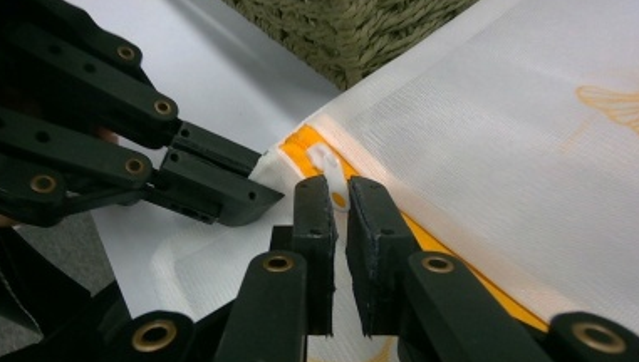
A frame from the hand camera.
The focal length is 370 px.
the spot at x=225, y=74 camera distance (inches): 8
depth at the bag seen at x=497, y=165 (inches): 5
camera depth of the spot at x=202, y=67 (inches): 8
